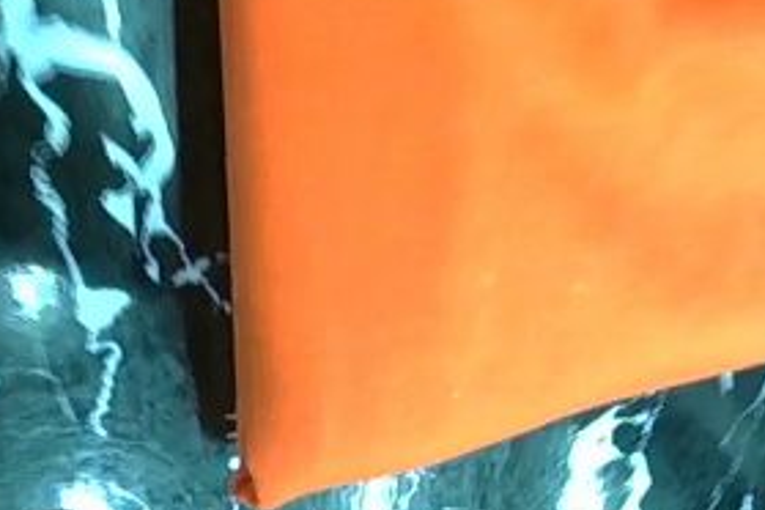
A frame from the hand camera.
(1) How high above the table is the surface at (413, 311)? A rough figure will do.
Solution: 20mm.
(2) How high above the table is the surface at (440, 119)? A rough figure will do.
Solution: 18mm.
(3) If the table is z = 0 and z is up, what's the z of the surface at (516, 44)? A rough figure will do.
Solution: 18mm.
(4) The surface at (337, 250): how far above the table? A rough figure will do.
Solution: 17mm.
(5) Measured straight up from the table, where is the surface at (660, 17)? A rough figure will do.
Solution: 21mm.
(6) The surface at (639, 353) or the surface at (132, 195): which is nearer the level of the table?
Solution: The surface at (132, 195).
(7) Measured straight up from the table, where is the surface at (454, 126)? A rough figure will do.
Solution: 18mm.
